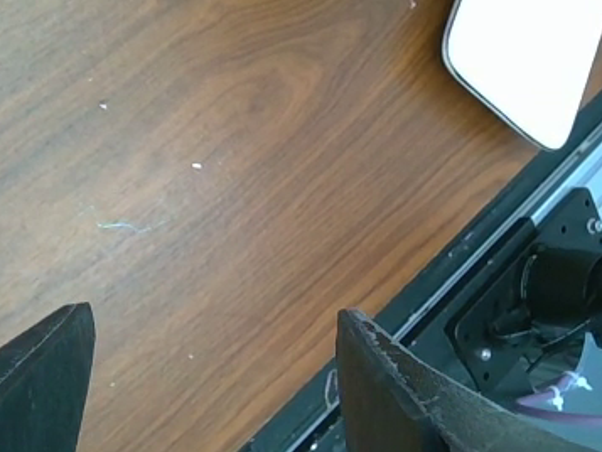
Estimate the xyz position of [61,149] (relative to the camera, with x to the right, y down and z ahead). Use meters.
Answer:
(-0.125, -0.040, 0.334)

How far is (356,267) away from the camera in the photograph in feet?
1.498

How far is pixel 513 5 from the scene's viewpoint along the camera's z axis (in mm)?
493

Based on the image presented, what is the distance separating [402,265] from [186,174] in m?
0.183

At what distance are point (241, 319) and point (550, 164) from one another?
1.066 ft

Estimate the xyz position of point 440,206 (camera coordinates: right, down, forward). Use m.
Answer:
(0.104, -0.015, 0.501)

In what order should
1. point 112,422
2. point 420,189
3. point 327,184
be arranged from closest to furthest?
point 112,422 → point 327,184 → point 420,189

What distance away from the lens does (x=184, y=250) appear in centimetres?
37.9

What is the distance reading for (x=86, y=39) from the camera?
0.339m

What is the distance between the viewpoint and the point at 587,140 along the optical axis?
0.615m

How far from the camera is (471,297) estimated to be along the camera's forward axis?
0.518 meters

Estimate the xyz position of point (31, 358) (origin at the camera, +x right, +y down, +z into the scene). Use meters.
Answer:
(-0.044, 0.022, 0.105)

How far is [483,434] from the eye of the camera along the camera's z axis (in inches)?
3.21

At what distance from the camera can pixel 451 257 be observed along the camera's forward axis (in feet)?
1.682

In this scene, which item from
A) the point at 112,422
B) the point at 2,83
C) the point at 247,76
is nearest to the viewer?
the point at 2,83

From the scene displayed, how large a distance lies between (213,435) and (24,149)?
0.201m

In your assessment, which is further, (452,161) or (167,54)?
(452,161)

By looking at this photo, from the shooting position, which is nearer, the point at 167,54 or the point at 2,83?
the point at 2,83

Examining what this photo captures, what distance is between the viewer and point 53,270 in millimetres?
335

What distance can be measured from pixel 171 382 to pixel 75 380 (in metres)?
0.258

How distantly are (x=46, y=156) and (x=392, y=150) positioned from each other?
24.1cm

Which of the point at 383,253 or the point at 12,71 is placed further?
the point at 383,253

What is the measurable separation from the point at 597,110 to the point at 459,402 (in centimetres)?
60.6
